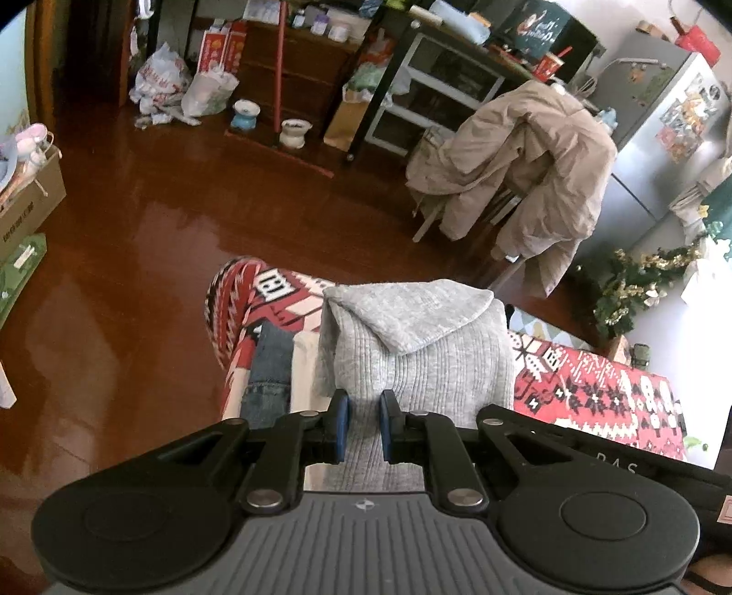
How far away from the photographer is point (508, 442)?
7.8cm

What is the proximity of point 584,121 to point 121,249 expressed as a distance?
55.06 inches

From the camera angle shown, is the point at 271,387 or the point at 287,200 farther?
the point at 287,200

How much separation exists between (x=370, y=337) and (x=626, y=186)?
168.4 centimetres

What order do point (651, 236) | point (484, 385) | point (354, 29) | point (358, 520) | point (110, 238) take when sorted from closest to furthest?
1. point (358, 520)
2. point (484, 385)
3. point (110, 238)
4. point (354, 29)
5. point (651, 236)

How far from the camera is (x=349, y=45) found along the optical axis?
3.534ft

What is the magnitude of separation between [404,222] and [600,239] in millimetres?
1062

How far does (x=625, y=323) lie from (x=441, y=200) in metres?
1.183

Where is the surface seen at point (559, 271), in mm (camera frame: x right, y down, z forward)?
(694, -171, 1069)

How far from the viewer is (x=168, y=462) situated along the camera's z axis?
0.065m

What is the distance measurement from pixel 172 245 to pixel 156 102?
0.961 m

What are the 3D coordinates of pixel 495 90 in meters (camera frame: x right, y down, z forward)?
(0.619, -1.093, 1.268)

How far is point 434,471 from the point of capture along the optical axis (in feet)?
0.222

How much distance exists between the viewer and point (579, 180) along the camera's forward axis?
0.748 meters

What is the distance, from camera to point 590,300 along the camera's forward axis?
152.6 centimetres

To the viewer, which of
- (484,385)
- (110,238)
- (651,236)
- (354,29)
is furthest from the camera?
(651,236)

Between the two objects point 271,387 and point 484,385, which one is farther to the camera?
point 271,387

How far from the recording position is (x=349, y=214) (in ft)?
4.144

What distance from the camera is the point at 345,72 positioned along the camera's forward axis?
117.5 centimetres

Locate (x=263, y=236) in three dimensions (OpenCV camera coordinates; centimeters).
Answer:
(-33.8, -27.2, 106.5)

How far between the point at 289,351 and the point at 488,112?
85.7cm

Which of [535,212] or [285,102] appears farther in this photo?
[285,102]

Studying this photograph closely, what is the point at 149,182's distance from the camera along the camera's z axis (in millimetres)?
997
